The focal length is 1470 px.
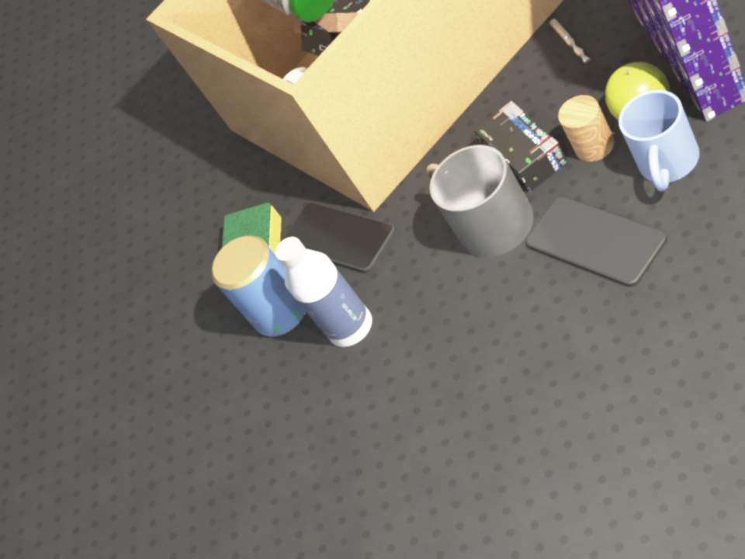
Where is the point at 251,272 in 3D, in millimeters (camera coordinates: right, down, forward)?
(-136, -7, 1649)

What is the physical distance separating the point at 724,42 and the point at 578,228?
0.828 ft

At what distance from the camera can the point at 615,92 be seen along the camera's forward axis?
1.640 meters

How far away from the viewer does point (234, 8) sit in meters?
1.885

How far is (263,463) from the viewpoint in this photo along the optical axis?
1632mm

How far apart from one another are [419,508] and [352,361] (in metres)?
0.218

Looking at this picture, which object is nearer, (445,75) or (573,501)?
(573,501)

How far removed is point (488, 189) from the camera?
170.2cm

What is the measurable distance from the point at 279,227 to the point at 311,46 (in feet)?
0.747

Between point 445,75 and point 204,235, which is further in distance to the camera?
point 204,235

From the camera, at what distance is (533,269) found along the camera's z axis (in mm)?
1626

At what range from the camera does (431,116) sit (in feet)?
5.833

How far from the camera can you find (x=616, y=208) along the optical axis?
63.99 inches

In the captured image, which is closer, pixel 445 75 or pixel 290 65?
pixel 445 75

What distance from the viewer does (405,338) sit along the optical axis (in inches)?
64.86

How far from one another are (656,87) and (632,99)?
4.4cm

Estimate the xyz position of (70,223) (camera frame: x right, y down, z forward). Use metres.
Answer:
(-0.414, -0.077, 2.009)
